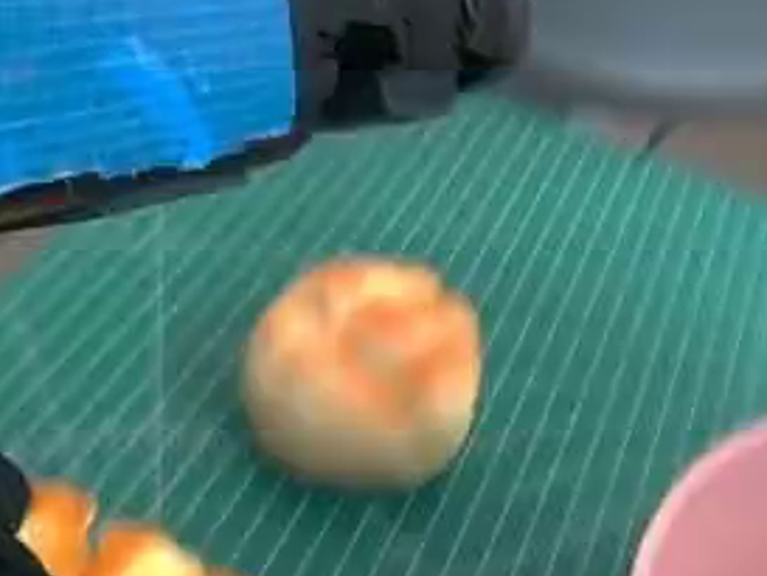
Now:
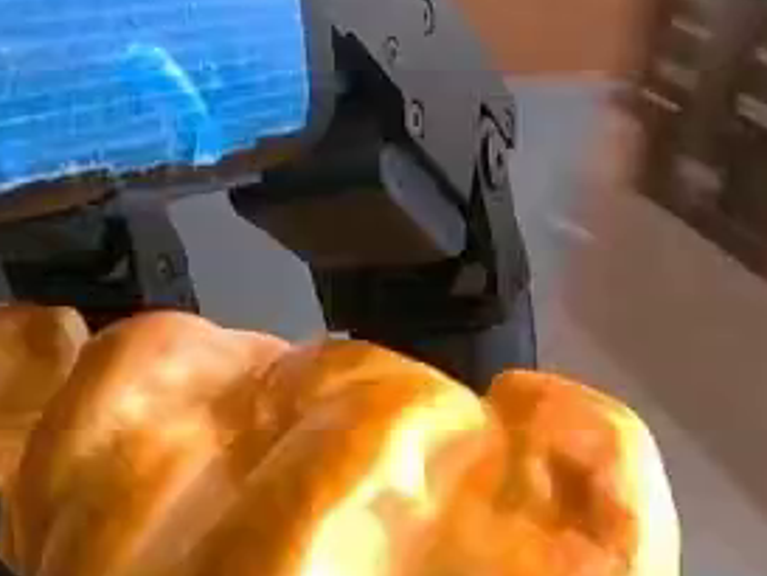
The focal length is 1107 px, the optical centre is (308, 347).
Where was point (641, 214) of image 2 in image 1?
out of view
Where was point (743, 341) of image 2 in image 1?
out of view
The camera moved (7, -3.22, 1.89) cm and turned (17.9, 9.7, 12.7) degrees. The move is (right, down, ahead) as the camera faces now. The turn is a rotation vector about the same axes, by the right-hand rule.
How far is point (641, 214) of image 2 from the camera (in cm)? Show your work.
In image 1: out of view, so can't triangulate
Depth by eye: about 323.3 cm
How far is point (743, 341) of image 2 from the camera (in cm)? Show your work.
In image 1: out of view, so can't triangulate
Depth by eye: about 243.9 cm
